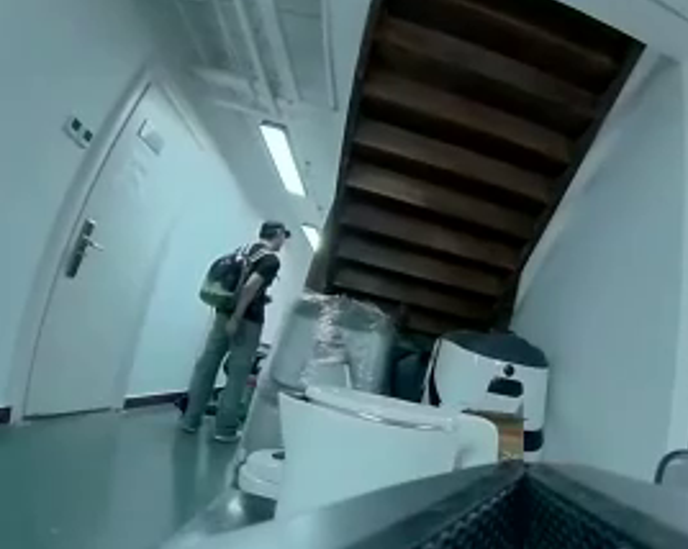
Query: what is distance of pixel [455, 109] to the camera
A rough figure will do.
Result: 75 inches
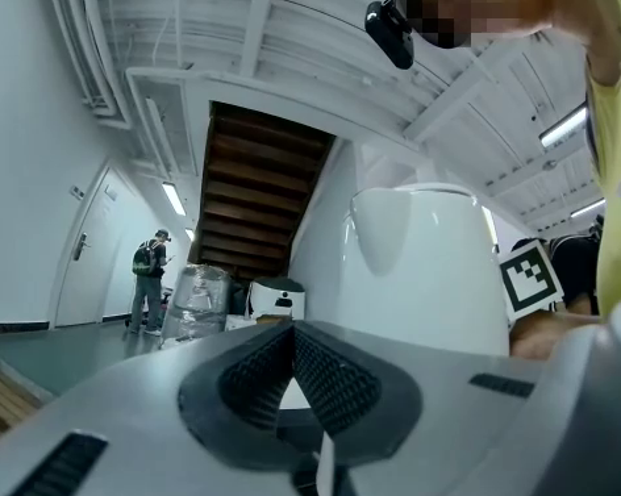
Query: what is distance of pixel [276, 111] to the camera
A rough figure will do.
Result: 58 inches
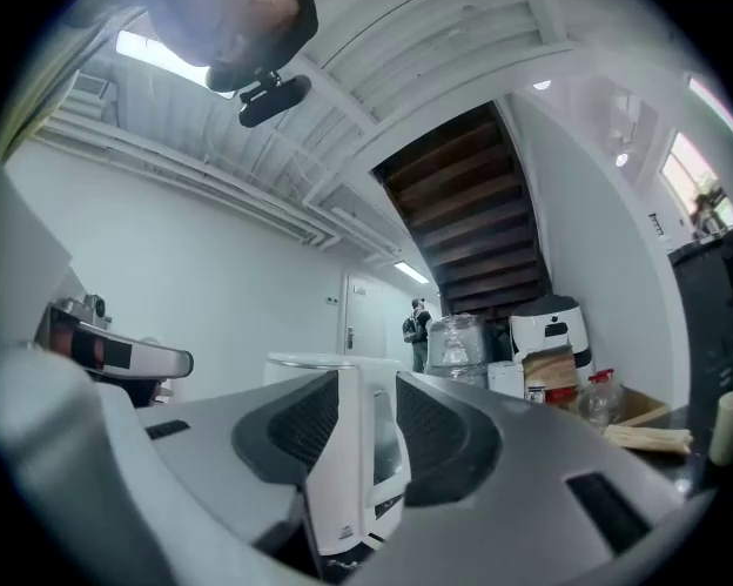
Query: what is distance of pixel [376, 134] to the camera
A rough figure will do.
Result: 46 inches
